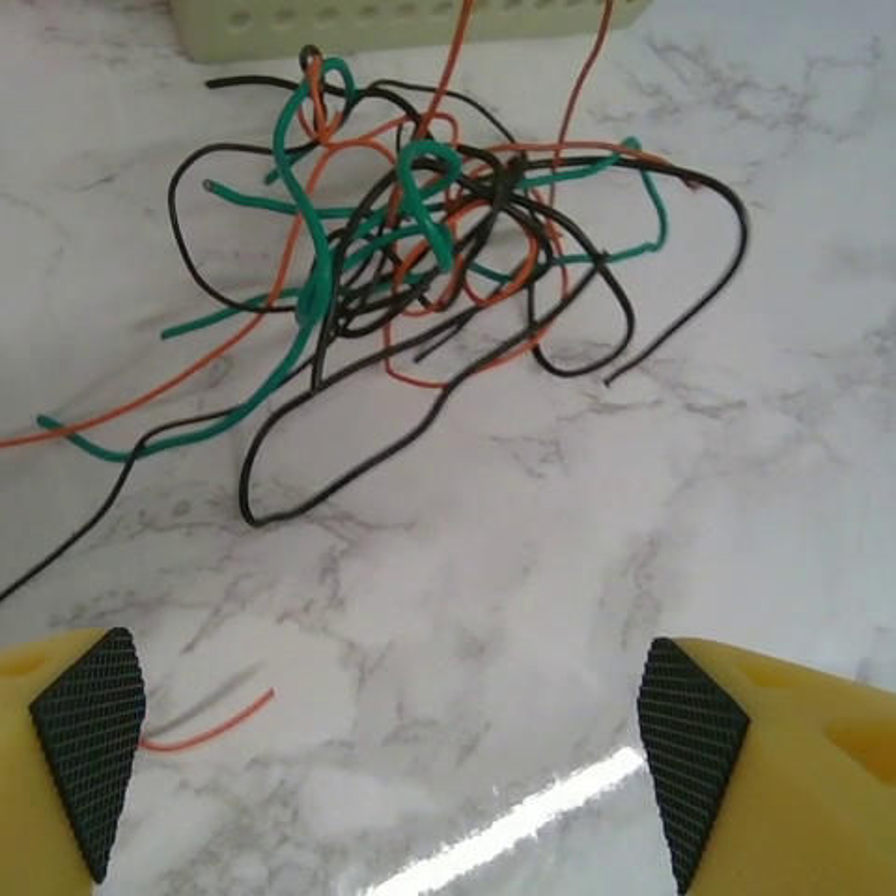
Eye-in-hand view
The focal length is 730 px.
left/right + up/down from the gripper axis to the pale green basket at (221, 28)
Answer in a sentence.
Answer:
Go 5.8 cm to the left and 7.6 cm up.
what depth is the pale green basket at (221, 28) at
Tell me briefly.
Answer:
23.2 cm, roughly.
